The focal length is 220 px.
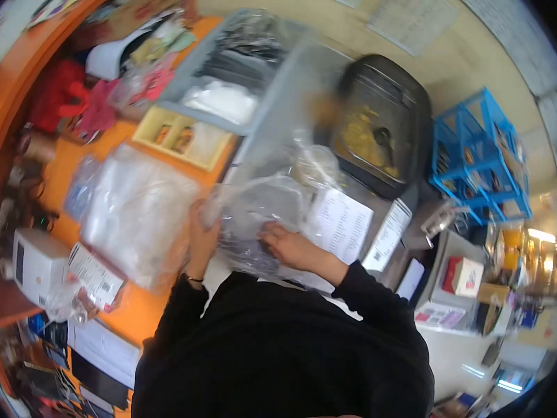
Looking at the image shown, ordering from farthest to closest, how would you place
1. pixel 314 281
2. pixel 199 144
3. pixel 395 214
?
pixel 395 214 → pixel 314 281 → pixel 199 144

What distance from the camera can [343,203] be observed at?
530mm

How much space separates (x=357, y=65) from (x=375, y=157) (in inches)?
13.33

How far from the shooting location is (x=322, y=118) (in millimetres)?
550

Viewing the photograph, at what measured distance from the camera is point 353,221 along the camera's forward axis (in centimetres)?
53.7

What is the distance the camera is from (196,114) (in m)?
0.445

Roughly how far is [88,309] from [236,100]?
68.0 centimetres

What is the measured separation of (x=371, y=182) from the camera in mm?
562

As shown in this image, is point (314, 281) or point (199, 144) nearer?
point (199, 144)

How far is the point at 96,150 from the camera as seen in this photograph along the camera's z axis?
43.0 cm

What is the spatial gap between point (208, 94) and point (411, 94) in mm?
620

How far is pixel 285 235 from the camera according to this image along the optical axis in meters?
0.399

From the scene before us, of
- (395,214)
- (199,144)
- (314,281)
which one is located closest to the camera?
(199,144)

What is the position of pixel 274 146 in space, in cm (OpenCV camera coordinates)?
(-1.0, -16.3, 54.3)

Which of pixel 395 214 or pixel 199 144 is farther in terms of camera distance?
pixel 395 214

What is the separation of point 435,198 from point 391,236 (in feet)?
0.879

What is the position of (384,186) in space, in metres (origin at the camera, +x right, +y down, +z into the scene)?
(0.302, -0.063, 0.560)

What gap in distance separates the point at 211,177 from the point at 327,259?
0.317 meters

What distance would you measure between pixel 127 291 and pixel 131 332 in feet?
0.398

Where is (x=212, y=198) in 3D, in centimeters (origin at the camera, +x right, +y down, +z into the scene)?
(-13.4, -2.1, 41.9)

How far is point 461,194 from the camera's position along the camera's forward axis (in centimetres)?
59.6

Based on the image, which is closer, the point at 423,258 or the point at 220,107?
the point at 220,107

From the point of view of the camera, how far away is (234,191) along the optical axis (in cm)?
43.6
